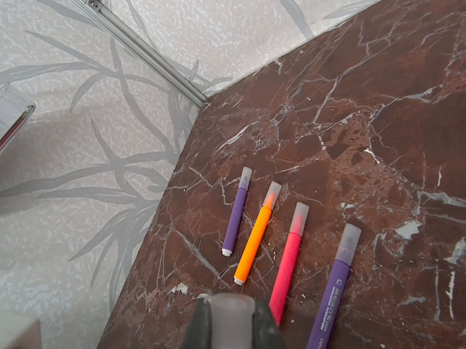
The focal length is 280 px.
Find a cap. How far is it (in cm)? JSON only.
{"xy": [230, 328], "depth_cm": 7.8}
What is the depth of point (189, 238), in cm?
50.8
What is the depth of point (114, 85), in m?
0.725
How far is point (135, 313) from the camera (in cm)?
51.0
